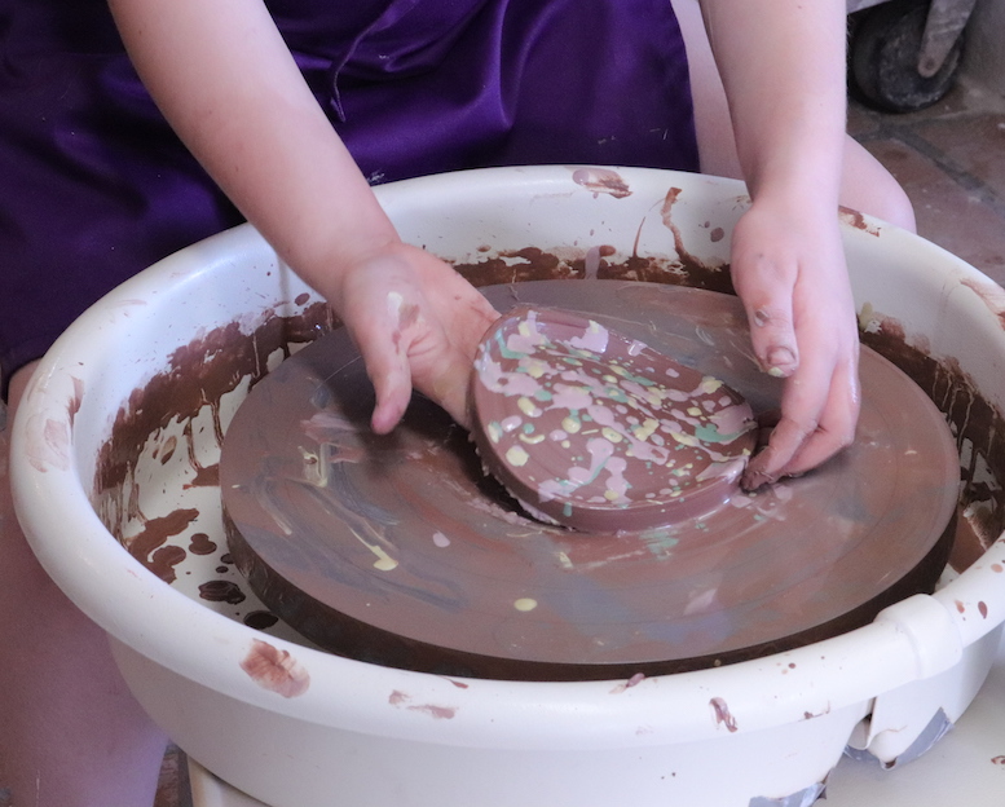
the spot at <677, 150> further than 230 cm from cam
Answer: no
How far does the spot at <753, 573> sit from the spinning clay disc at <582, 586> in cm? Reply in plain English.
Answer: A string stretched from the spinning clay disc at <582, 586> to the spot at <753, 573> would measure 7.8 cm.
If I'm looking through this camera, how far away is the spinning clay disc at <582, 586> in cm? Reply in plain English.
Answer: The distance between the lens and the spinning clay disc at <582, 586> is 79.3 cm.
What's farther from the viewpoint: the spot at <671, 311> or the spot at <753, 573>? Reply in plain English.
Answer: For the spot at <671, 311> versus the spot at <753, 573>, the deeper object is the spot at <671, 311>.
Find the distance between the spot at <508, 333> and the camera. Measure in cm. Reply in plain English.
Answer: The depth at the spot at <508, 333> is 87.7 cm.
Please determine how far apart the spot at <671, 311> and the spot at <677, 150> are. Measure in cm. Reply in plain English.
Answer: The spot at <671, 311> and the spot at <677, 150> are 14.7 cm apart.
